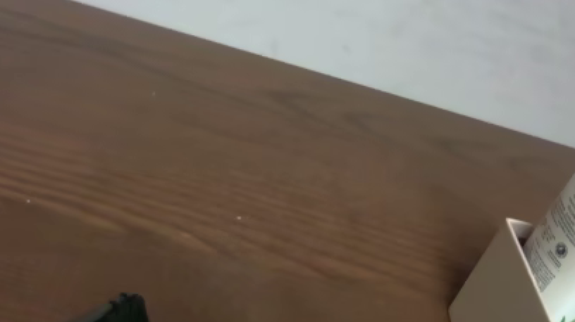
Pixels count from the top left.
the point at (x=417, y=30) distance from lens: 56.7 cm
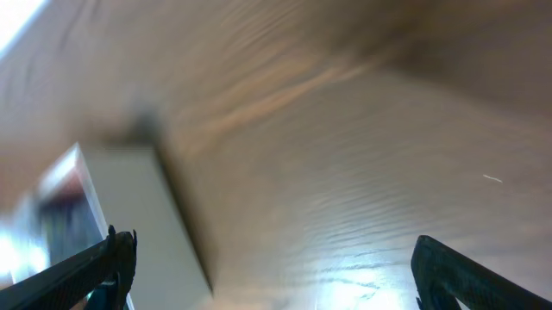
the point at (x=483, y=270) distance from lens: 6.8 cm
